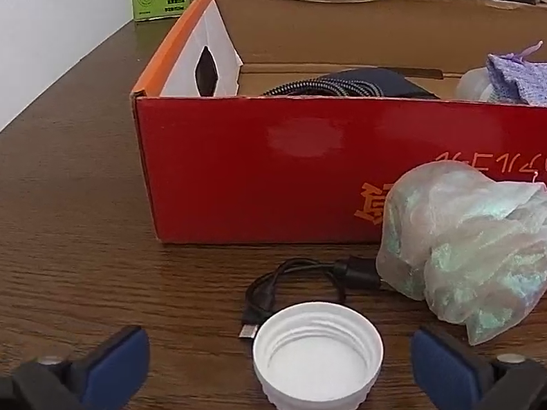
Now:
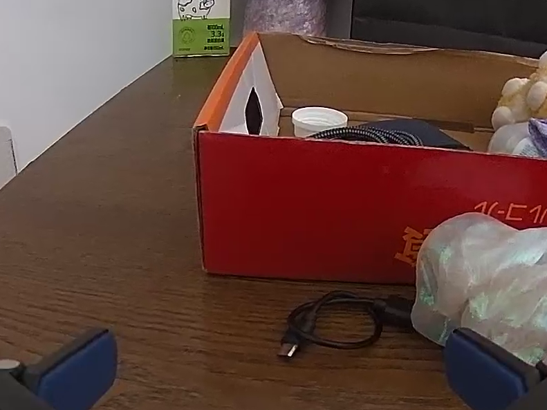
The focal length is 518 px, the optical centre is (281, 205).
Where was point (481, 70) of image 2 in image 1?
[445, 14]
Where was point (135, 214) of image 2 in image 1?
[91, 187]
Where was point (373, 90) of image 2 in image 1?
[335, 41]
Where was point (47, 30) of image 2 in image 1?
[8, 6]
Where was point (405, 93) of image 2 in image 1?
[369, 42]
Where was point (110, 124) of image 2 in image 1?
[68, 96]
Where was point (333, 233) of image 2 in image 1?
[288, 194]
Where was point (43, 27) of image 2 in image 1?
[3, 3]
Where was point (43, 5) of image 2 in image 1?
out of view
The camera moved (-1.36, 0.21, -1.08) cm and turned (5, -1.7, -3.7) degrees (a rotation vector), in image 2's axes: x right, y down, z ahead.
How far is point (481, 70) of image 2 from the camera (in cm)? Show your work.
Same point in image 1: (445, 14)
Lens distortion: too large to triangulate
Depth by eye ≈ 40.0 cm
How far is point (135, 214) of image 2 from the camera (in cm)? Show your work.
Same point in image 1: (91, 187)
Lens distortion: too large to triangulate
Depth by eye ≈ 28.6 cm
